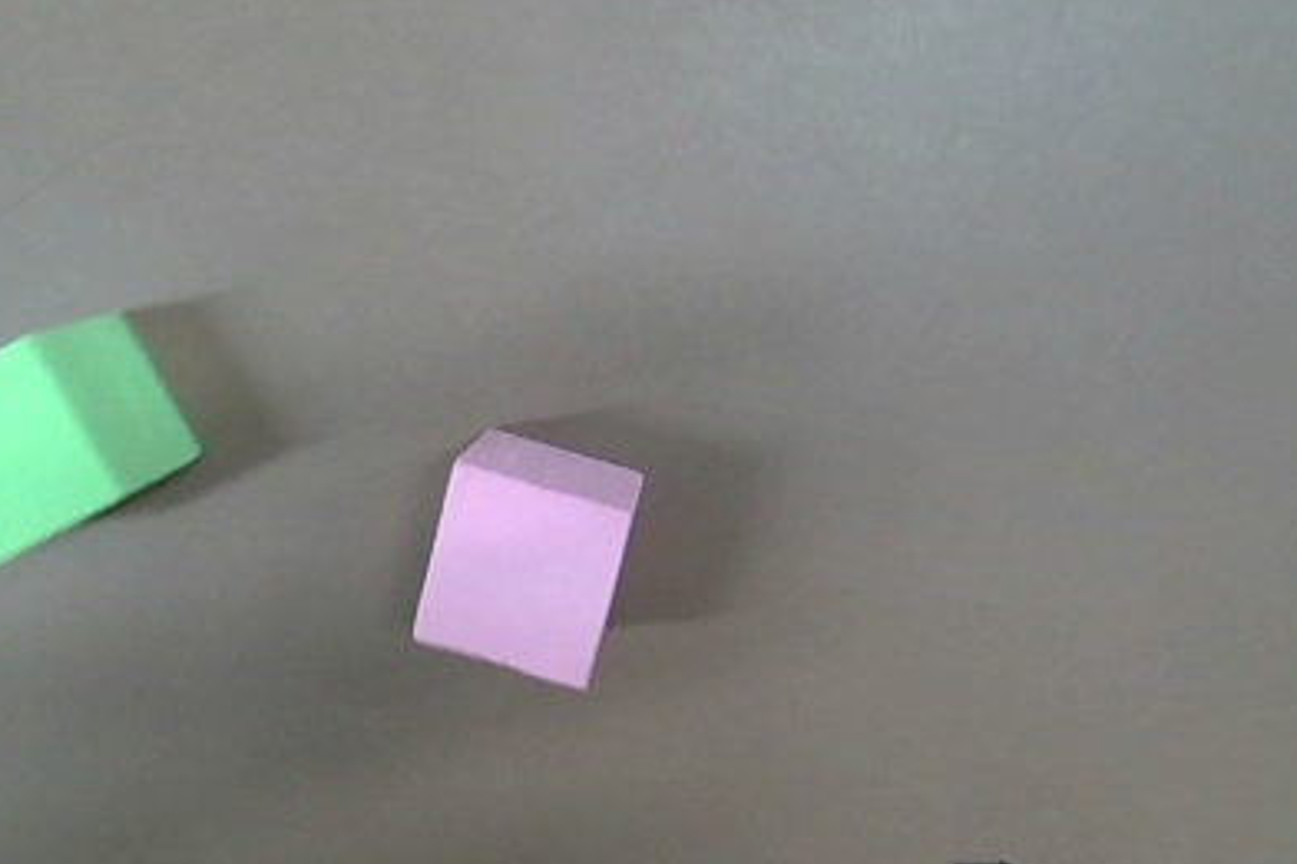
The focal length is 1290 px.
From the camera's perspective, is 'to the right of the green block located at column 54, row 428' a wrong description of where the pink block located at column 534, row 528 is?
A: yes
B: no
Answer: B: no
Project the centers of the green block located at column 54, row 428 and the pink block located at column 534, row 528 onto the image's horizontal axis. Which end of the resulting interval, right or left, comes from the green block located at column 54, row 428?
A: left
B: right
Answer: A: left
